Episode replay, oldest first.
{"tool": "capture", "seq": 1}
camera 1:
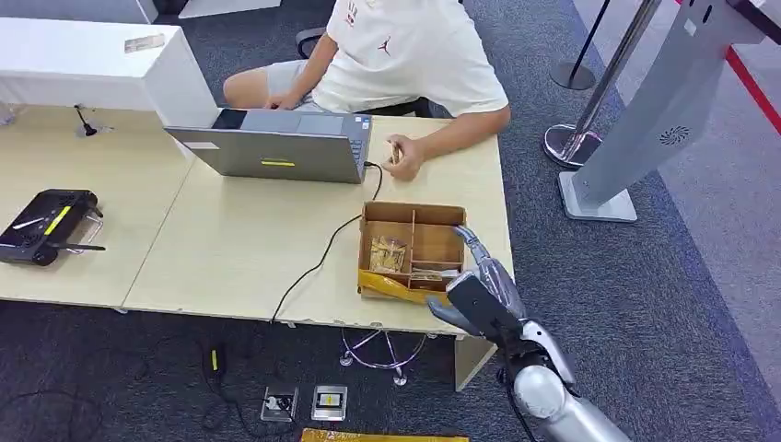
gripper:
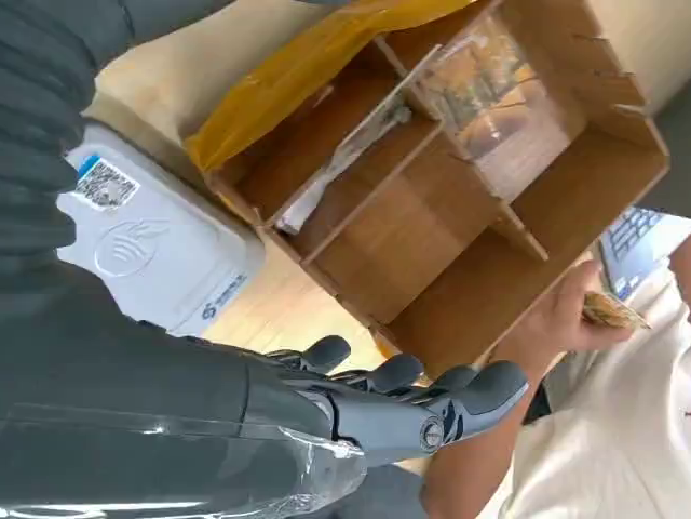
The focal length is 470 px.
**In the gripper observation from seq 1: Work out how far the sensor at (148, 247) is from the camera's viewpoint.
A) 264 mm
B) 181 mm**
A)

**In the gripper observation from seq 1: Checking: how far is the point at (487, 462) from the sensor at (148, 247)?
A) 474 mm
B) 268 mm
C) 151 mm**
A)

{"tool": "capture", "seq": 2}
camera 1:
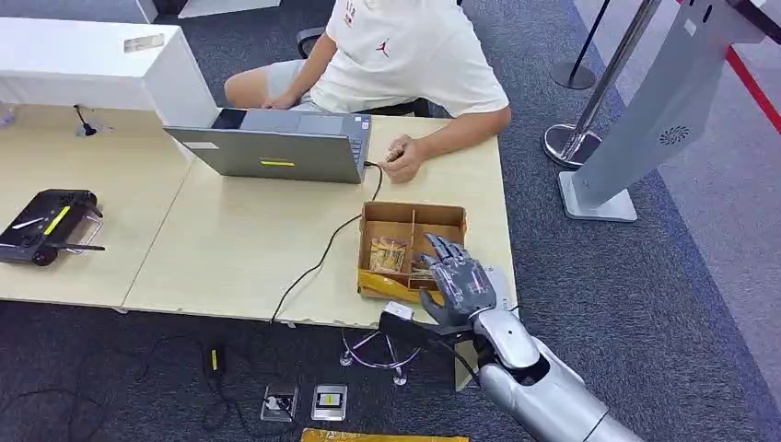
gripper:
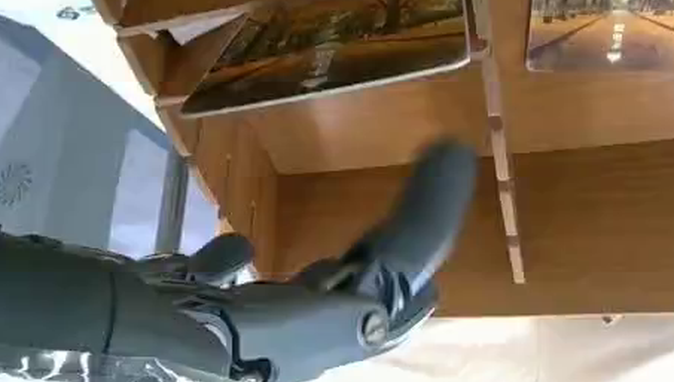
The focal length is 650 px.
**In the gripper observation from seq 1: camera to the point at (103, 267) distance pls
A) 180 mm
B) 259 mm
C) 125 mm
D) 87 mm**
B)

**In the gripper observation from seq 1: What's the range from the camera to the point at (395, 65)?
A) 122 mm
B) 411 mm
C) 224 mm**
C)

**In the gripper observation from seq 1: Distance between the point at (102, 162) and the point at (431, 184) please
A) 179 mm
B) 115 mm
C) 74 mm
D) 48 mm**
A)

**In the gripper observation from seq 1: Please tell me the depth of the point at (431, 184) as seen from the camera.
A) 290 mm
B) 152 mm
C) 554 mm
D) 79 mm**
A)

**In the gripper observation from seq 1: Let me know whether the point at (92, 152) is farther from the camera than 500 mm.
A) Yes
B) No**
B)

